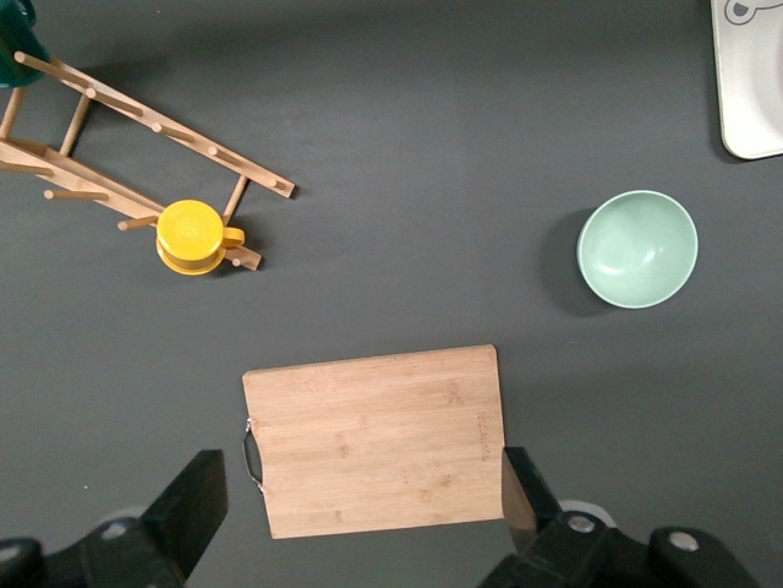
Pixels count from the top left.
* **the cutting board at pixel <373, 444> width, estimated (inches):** 12.7
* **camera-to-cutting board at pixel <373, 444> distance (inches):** 24.7
